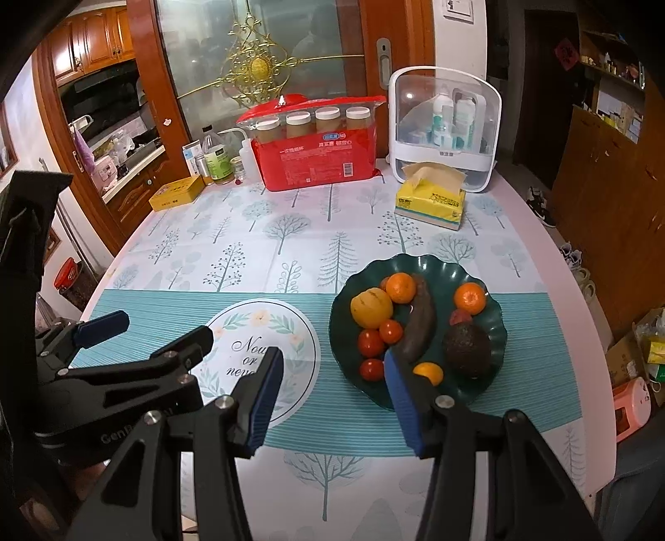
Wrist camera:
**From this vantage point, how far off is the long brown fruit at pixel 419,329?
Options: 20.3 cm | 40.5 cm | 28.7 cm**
28.7 cm

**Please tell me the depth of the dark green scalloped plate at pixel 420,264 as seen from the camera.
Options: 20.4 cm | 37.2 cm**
37.2 cm

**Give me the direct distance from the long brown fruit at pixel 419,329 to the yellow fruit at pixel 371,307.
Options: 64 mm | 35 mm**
64 mm

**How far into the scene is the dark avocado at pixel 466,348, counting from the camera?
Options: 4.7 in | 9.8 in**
9.8 in

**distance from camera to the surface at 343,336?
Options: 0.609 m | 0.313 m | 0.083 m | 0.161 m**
0.313 m

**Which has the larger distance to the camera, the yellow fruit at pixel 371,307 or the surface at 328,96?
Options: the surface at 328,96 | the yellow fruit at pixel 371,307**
the surface at 328,96

